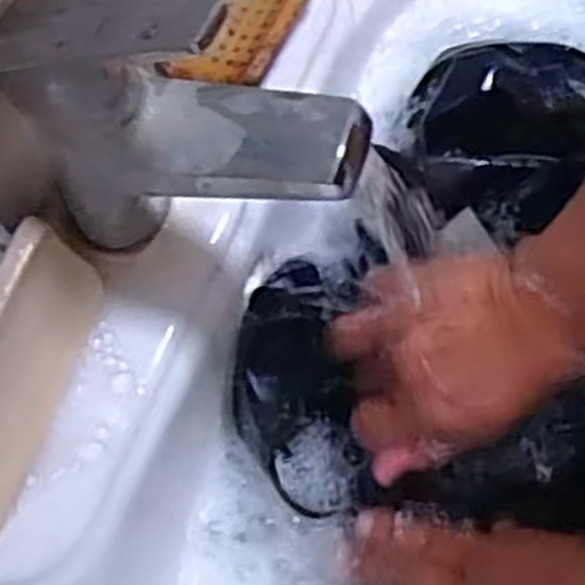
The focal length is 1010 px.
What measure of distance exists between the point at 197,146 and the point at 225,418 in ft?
0.633

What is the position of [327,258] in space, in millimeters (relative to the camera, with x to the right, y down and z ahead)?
(19, -19, 554)

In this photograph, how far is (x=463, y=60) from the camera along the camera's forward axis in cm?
53.8

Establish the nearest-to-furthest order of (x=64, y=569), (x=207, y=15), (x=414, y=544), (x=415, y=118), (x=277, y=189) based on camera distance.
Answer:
(x=207, y=15) → (x=277, y=189) → (x=64, y=569) → (x=414, y=544) → (x=415, y=118)

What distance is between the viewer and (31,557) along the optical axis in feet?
1.459

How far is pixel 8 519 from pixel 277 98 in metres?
0.206

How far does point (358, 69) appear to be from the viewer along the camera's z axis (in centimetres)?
58.5

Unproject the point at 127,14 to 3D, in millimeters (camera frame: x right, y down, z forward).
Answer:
(-54, -91, 331)

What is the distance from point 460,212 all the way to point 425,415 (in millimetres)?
111

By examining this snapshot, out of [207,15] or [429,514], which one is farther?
[429,514]

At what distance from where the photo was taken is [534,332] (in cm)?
46.0

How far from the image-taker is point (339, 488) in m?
0.541

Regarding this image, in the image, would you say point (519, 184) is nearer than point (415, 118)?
Yes

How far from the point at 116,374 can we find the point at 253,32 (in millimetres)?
175

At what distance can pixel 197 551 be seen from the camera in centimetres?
53.0

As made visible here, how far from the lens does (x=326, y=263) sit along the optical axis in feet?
1.817

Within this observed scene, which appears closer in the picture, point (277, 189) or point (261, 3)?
point (277, 189)

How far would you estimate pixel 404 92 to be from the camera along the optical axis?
57.5 cm

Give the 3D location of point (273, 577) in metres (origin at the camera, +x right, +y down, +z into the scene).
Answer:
(-0.008, 0.140, 0.527)

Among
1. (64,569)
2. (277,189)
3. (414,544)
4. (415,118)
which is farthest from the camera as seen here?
(415,118)

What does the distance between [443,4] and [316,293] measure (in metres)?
0.195

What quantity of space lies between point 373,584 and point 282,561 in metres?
0.052

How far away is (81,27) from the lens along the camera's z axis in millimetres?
340
